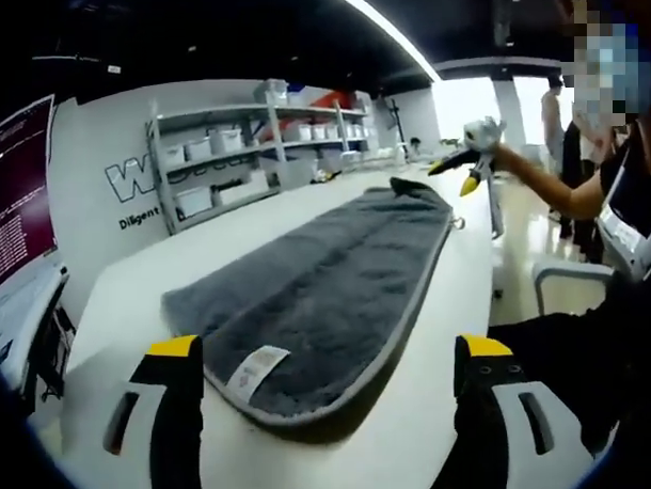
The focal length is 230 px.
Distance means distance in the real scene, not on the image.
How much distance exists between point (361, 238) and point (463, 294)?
20.6cm

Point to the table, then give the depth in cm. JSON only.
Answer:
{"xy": [450, 337], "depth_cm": 14.6}

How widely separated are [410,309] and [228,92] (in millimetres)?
3679

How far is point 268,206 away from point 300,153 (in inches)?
124.55

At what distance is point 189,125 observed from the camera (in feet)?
7.12

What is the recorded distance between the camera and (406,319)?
17.3 centimetres

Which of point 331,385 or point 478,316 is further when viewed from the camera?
point 478,316

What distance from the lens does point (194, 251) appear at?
559 mm

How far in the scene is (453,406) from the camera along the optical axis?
0.309 feet

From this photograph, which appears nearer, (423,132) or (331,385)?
(331,385)

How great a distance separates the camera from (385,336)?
0.536ft

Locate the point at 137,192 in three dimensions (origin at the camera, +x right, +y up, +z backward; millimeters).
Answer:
(-2137, 575, -1856)

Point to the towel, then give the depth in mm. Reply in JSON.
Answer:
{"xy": [322, 279], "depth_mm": 275}

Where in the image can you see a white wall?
(99, 156)

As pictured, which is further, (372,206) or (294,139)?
(294,139)

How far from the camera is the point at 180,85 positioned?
200.9 centimetres

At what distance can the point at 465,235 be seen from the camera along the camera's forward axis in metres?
0.30

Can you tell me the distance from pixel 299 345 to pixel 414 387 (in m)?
0.10

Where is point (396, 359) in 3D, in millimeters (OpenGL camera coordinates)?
(51, -83, -144)

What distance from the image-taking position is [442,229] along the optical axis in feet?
1.10
